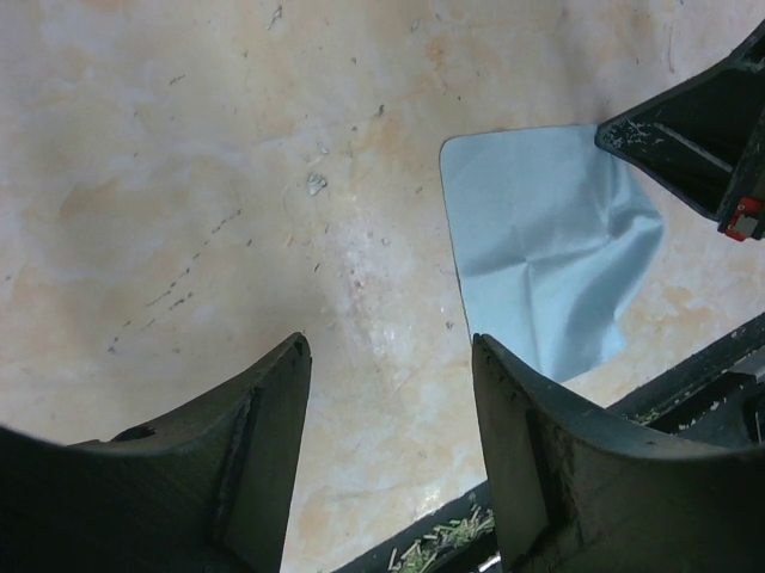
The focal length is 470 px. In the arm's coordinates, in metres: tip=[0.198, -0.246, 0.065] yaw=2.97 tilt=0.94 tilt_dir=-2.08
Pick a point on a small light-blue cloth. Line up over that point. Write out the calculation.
Small light-blue cloth: pixel (556, 229)
Going straight down, the gripper lands at: (339, 331)
Gap right in the picture ≈ 0.120 m
Gap up in the picture ≈ 0.048 m
Picture right, in the arm's axes = (cos(yaw), sin(yaw)) = (cos(2.97), sin(2.97)) = (-0.985, 0.171)
Picture up, in the arm's axes = (-sin(yaw), cos(yaw)) = (-0.171, -0.985)
Move = gap right × picture right + gap up × picture up = 0.120 × (-0.985, 0.171) + 0.048 × (-0.171, -0.985) = (-0.126, -0.027) m
Goal = tip + move = (0.198, -0.246) + (-0.126, -0.027) = (0.072, -0.273) m
Distance to move = √((-0.126)² + (-0.027)²) = 0.129 m
Lined up before the move (within 0.02 m)? 0.129 ≥ 0.02, so no
